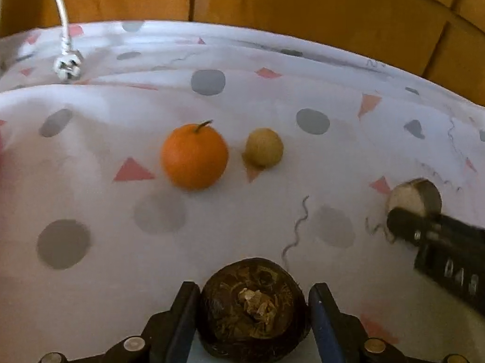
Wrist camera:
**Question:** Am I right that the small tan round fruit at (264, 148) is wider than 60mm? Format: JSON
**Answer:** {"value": false}

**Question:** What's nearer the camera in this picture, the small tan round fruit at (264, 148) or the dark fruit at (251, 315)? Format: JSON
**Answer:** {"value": "dark fruit"}

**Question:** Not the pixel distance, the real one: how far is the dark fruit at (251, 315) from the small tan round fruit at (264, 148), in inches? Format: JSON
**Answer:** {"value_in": 4.6}

